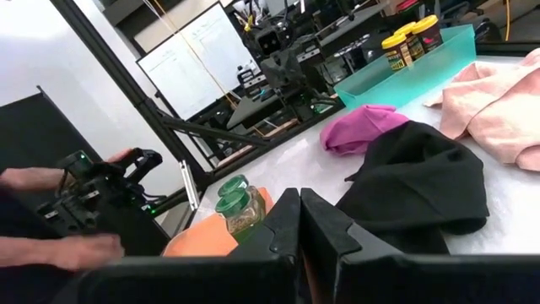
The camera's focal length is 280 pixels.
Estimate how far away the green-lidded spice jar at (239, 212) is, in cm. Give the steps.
Physical size ~ 4.6 cm
Edge pixels: (226, 225), (254, 199)
Size in the image = sqrt((254 - 226)**2 + (225 - 199)**2) = 38 px
Depth = focal length * physical size / size in the image = 280 * 4.6 / 38 = 33.9 cm
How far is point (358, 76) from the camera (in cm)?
68.9
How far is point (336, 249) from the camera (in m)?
0.062
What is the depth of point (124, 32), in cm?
306.0
